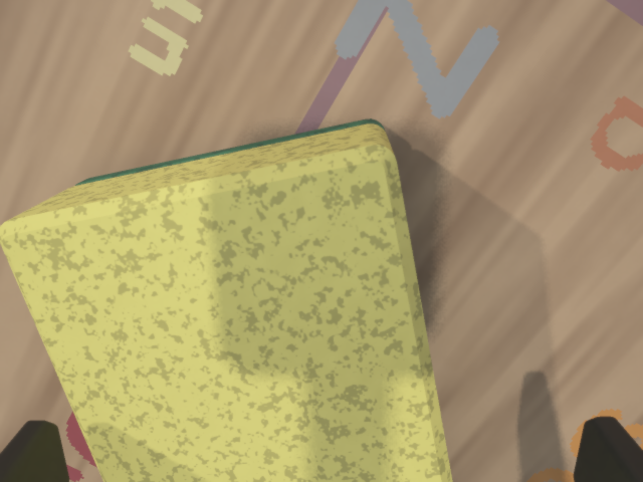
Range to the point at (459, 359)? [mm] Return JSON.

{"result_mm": 127}

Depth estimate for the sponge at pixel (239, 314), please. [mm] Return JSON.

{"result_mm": 90}

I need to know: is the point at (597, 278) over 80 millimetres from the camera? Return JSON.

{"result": true}

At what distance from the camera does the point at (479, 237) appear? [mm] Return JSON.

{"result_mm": 117}

